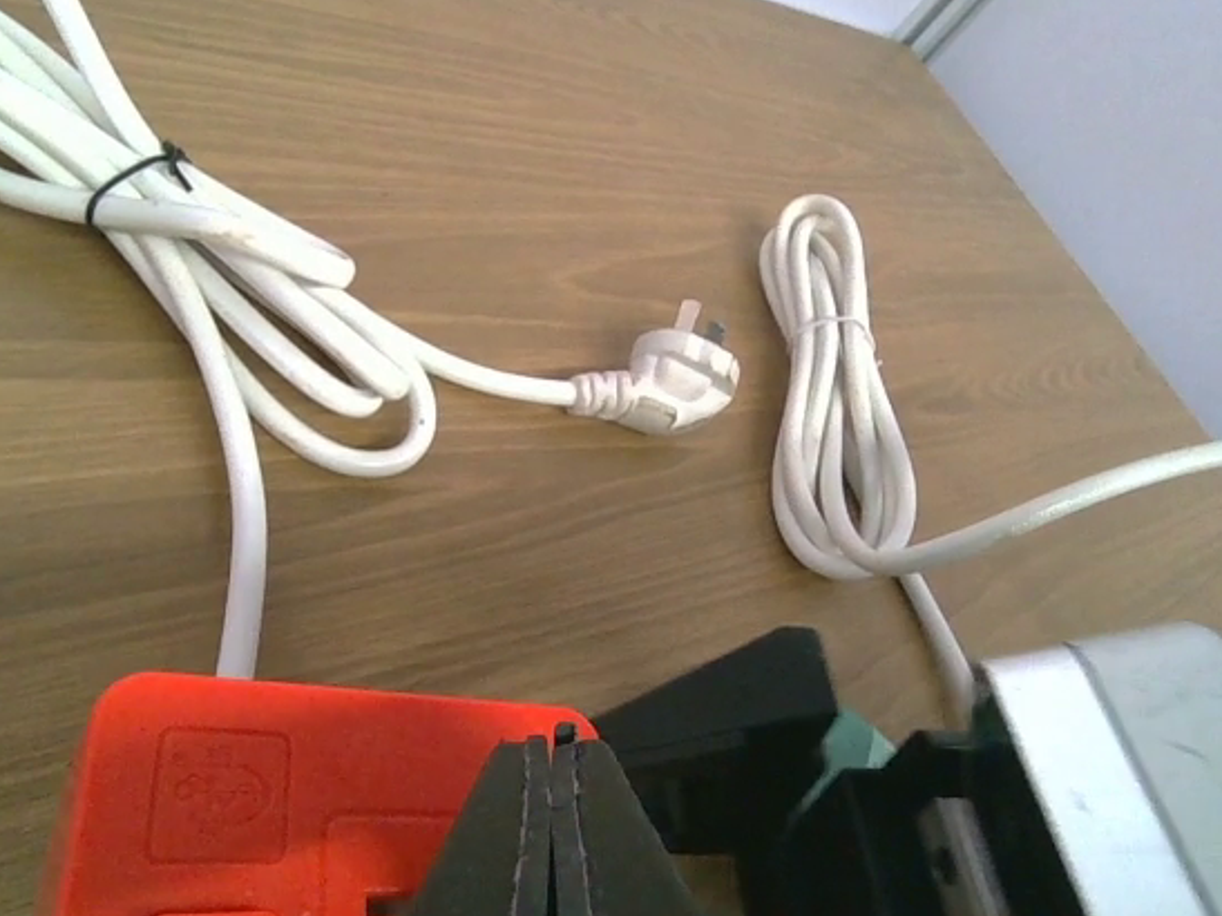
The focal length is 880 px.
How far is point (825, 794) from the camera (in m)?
0.170
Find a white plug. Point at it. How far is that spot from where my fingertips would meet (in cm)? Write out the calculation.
Where the fingertips would meet: at (555, 799), depth ≈ 9.5 cm
White plug: at (682, 376), depth ≈ 26.7 cm
Forward = object depth − fingertip depth = 26.7 − 9.5 = 17.2 cm
Right of the fingertips ≈ 4.0 cm
Down from the fingertips ≈ -6.7 cm
Total distance = √(forward² + right² + down²) = √(17.2² + 4.0² + (-6.7)²) = 18.9 cm
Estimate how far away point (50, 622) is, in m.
0.169
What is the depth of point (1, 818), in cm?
15.0
